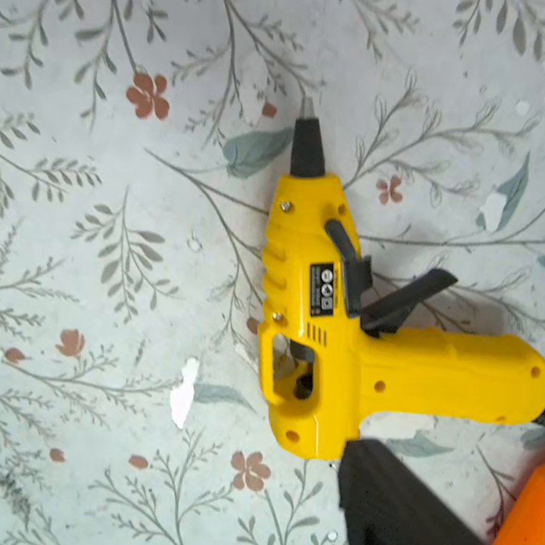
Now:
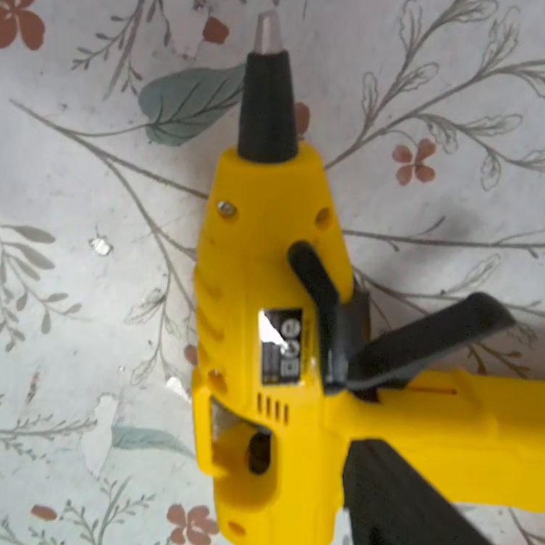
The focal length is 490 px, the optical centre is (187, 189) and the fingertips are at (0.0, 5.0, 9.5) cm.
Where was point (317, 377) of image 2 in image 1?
[344, 310]
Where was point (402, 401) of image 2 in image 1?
[395, 338]
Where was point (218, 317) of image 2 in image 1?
[283, 273]
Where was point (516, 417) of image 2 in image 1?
[467, 347]
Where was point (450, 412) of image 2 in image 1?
[426, 343]
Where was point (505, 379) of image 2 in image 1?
[460, 334]
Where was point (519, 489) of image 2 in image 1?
[475, 402]
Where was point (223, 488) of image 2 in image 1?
[280, 410]
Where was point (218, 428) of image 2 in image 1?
[277, 365]
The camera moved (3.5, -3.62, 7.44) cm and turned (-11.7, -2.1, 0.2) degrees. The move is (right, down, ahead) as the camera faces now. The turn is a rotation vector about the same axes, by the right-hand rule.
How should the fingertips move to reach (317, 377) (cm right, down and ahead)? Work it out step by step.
Match in image 1: (344, 310)
Lens distortion: small
Corrected for the turn = (344, 310) rotated by (11.7, 2.1, -0.2) degrees = (360, 208)
Shift in y = 208 - 377 = -169 px
Pixels from centre = 208 - 189 = 19 px
Depth = (focal length * move down - pixels from centre * move ahead) / shift = (490 * (-3.62) - 19 * 7.44) / (-169) = (-1773.8 - 141.36) / (-169) = -1915.16 / (-169) = 11.3 cm
Right of the camera ≈ 3.0 cm
Down from the camera ≈ 4.1 cm
From the fingertips = (right, down, depth) - fingertips = (3.0, 4.1, 11.3) - (0.0, 5.0, 9.5) = (3.0, -0.9, 1.8) cm
Between the fingers? no
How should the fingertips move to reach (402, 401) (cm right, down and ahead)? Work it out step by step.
Match in image 1: (395, 338)
Lens distortion: small
Corrected for the turn = (395, 338) rotated by (11.7, 2.1, -0.2) degrees = (408, 234)
Shift in y = 234 - 401 = -167 px
Pixels from centre = 234 - 189 = 45 px
Depth = (focal length * move down - pixels from centre * move ahead) / shift = (490 * (-3.62) - 45 * 7.44) / (-167) = (-1773.8 - 334.8) / (-167) = -2108.6 / (-167) = 12.6 cm
Right of the camera ≈ 5.5 cm
Down from the camera ≈ 5.1 cm
From the fingertips = (right, down, depth) - fingertips = (5.5, 5.1, 12.6) - (0.0, 5.0, 9.5) = (5.5, 0.1, 3.1) cm
Between the fingers? no
